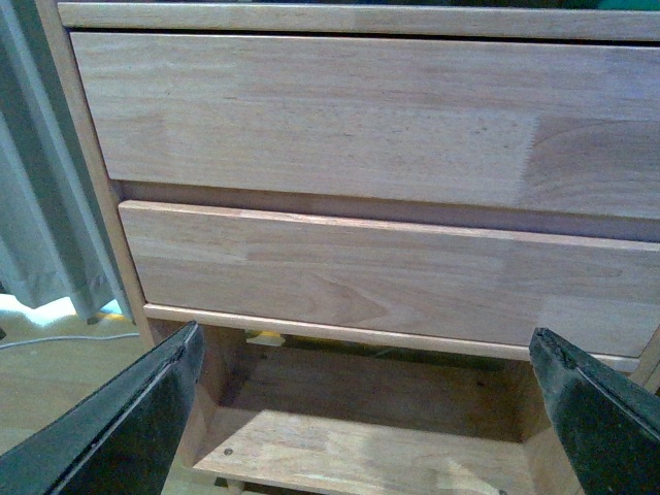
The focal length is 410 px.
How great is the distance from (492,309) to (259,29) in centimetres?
33.1

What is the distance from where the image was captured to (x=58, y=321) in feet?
3.71

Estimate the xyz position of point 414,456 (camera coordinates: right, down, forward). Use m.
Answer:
(0.136, 0.328, 0.661)

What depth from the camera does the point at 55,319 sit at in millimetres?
1138

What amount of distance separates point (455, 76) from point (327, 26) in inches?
4.00

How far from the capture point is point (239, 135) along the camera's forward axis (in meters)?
0.35

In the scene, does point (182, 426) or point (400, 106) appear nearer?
point (182, 426)

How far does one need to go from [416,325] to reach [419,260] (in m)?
0.08

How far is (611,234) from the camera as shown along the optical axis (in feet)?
1.19

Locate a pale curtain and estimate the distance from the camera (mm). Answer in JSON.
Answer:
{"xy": [41, 206], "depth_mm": 932}

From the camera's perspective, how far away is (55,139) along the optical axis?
2.744ft

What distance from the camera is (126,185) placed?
1.335 ft

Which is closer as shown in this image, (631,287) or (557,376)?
(557,376)

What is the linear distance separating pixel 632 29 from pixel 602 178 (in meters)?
0.11

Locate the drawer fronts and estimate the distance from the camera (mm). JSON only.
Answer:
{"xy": [310, 124], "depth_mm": 340}

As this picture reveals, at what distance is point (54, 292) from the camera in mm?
1154

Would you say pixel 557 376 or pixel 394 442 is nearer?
pixel 557 376

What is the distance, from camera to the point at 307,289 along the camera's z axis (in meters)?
0.43

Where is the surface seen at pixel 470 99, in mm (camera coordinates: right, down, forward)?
(108, -117, 312)
